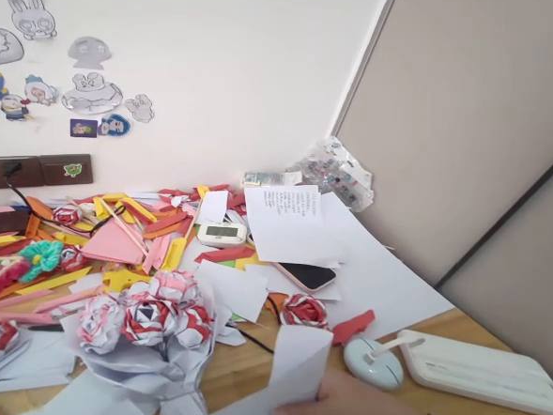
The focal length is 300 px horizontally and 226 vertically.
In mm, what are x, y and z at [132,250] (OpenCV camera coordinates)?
(-233, 96, 476)

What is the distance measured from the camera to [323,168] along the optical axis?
709 mm

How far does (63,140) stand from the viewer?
43.2 centimetres

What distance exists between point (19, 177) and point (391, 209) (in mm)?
701

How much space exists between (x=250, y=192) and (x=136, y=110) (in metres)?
0.310

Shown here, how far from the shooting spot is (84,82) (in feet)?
1.218

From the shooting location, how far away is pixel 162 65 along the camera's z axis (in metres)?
0.542

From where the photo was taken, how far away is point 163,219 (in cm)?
55.8

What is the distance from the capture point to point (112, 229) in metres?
0.503

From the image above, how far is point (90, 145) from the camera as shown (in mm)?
470

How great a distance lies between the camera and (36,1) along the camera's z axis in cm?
26.6

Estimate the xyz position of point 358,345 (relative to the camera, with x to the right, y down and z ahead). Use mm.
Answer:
(89, 213, 451)

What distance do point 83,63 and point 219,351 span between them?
550 mm

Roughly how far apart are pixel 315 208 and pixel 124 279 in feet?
1.254

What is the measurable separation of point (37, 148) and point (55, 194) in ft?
0.432

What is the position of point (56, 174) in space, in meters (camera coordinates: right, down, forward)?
(-0.396, -0.072, 0.469)

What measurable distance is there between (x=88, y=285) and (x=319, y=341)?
0.324 meters

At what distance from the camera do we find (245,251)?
0.531 meters
